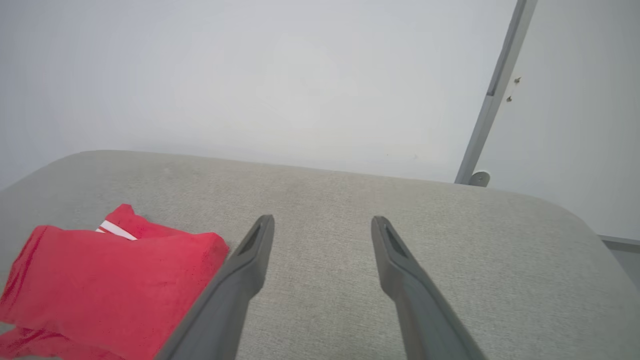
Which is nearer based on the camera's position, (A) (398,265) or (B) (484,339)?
(A) (398,265)

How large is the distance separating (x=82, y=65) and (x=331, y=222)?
756 mm

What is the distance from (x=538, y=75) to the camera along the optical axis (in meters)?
0.485

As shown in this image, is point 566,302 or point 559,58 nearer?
point 566,302

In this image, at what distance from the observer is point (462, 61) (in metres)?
0.448

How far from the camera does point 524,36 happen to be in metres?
0.452

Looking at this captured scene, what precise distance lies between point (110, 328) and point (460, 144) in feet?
2.028

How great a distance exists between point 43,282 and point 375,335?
1.079ft

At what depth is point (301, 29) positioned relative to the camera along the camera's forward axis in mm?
469

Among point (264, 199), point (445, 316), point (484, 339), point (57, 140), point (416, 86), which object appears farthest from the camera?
point (57, 140)

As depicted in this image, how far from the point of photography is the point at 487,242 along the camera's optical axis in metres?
0.296

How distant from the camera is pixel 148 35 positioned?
1.734 feet

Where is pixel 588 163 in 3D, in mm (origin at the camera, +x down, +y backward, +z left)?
(-43, -552, -633)

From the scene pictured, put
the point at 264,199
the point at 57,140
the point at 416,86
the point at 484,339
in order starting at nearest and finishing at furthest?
the point at 484,339
the point at 264,199
the point at 416,86
the point at 57,140

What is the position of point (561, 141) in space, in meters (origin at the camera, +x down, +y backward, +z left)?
(-0.091, -0.543, -0.552)

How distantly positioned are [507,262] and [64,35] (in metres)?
0.974

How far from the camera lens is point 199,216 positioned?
1.131 ft

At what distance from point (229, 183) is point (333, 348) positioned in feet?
0.955

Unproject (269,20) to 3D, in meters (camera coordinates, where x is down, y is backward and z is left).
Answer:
(-0.310, -0.470, 0.094)

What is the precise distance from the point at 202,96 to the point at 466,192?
59.0cm

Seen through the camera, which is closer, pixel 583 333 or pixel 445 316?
pixel 445 316

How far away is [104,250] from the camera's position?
0.247 metres

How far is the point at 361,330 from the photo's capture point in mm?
223
